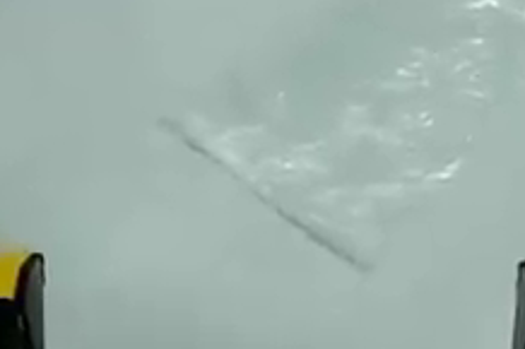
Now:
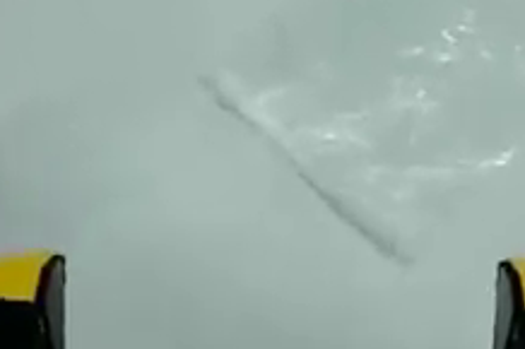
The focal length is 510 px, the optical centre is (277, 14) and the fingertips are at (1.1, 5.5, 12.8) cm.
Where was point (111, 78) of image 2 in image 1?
[83, 127]
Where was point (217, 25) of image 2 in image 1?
[180, 72]
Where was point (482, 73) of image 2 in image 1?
[430, 98]
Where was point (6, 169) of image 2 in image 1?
out of view
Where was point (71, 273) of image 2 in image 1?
[50, 275]
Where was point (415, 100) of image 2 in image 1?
[368, 127]
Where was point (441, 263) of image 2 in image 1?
[401, 269]
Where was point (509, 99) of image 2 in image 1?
[457, 120]
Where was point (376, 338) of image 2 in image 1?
[345, 341]
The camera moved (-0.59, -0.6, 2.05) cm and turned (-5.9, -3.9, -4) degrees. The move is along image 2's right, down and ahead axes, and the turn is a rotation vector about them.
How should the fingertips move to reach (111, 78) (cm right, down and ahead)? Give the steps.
Same point in image 1: (83, 127)
Lens distortion: too large to triangulate
Depth ≈ 31.7 cm
Right of the camera ≈ -10.8 cm
Down from the camera ≈ 4.1 cm
Offset = (right, down, depth) - fingertips = (-10.8, 4.1, 31.7) - (1.1, 5.5, 12.8) = (-11.9, -1.4, 18.9) cm
Would the fingertips close on that exact spot? no
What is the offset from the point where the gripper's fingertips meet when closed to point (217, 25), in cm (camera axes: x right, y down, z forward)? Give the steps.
Same point in image 1: (180, 72)
Lens distortion: too large to triangulate
Depth ≈ 34.5 cm
Right of the camera = (x - centre x) · depth / focal length = (217 - 277) · 34.5 / 510 = -4.1 cm
Down from the camera = (y - centre y) · depth / focal length = (25 - 14) · 34.5 / 510 = 0.7 cm
Offset = (right, down, depth) - fingertips = (-4.1, 0.7, 34.5) - (1.1, 5.5, 12.8) = (-5.2, -4.8, 21.7) cm
Would the fingertips close on that exact spot? no
